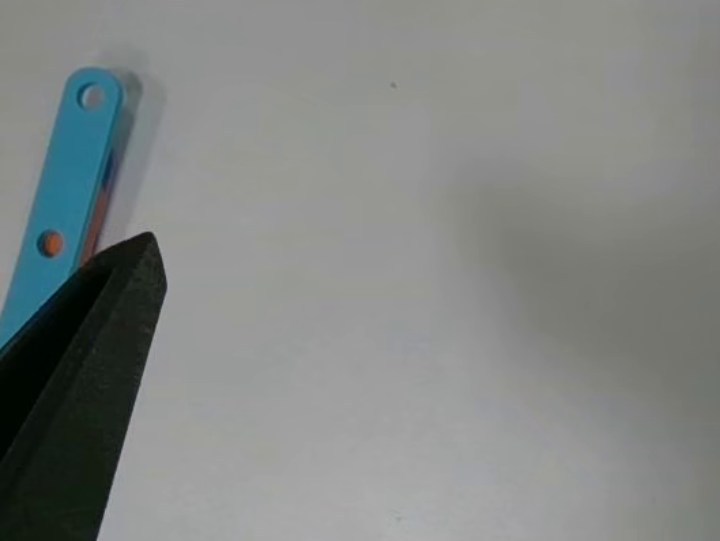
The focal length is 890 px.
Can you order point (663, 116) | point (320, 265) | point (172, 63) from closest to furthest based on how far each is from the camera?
point (663, 116)
point (320, 265)
point (172, 63)

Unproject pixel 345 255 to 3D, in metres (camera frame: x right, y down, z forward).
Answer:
(-0.004, -0.005, 0.286)

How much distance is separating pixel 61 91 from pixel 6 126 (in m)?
0.023

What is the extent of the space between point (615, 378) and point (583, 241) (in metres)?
0.043

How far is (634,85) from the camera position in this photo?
27.0cm

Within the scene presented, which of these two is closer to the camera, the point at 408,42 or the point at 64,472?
the point at 64,472

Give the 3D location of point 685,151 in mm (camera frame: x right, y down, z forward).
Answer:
(100, -36, 264)

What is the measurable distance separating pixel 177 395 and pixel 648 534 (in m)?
0.154

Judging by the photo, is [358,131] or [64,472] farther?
[358,131]

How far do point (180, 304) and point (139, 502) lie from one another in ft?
0.214

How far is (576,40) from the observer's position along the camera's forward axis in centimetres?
27.5

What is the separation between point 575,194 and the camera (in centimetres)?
27.0

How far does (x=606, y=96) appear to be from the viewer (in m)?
0.271

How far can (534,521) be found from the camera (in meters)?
0.262

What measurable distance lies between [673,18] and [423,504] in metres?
0.169

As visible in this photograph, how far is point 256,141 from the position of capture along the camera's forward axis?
297 millimetres

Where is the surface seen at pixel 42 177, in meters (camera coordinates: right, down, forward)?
(-0.103, -0.030, 0.301)

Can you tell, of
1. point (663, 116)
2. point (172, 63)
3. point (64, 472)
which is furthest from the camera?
point (172, 63)

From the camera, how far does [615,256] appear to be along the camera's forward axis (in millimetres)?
265

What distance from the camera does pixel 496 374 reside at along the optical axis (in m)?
0.270

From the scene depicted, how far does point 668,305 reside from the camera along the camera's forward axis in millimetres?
260

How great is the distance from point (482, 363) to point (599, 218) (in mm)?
57
